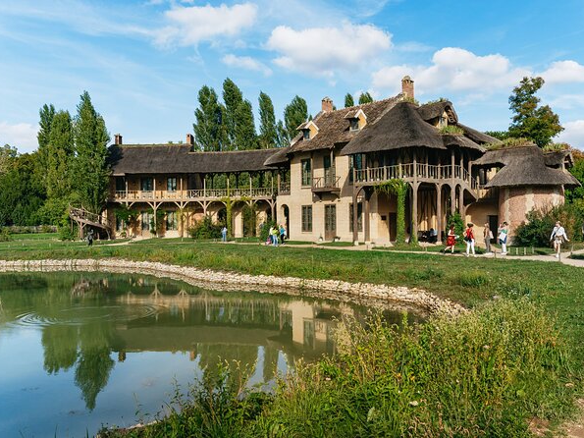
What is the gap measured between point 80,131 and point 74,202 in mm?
6585

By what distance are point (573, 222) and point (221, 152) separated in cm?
2938

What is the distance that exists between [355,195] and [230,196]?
1591 centimetres

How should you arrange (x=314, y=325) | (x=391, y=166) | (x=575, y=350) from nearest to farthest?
(x=575, y=350), (x=314, y=325), (x=391, y=166)

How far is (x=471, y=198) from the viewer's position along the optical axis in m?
31.7

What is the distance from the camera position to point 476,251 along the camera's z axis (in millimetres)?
23246

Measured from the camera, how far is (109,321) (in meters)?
15.5

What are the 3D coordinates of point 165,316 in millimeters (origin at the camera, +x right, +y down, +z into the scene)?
(-4141, 3198, 16096)

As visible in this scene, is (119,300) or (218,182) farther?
(218,182)

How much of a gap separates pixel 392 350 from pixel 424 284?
9427 mm

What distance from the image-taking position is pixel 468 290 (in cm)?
1487

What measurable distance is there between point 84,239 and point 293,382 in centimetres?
3890

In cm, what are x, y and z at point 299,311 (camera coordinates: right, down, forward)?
(26, 308, 1623)

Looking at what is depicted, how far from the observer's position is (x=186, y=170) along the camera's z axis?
140 ft

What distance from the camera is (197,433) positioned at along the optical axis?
604cm

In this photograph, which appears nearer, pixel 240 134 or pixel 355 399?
pixel 355 399

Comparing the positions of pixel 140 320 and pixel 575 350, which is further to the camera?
pixel 140 320

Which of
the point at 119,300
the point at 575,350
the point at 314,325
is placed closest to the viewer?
the point at 575,350

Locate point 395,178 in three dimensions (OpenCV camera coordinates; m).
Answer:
(5.91, -2.33, 27.89)

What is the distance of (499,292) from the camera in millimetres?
13623

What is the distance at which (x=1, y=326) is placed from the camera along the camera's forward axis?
15171mm

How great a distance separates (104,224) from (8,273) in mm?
14742

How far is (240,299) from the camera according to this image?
61.8ft
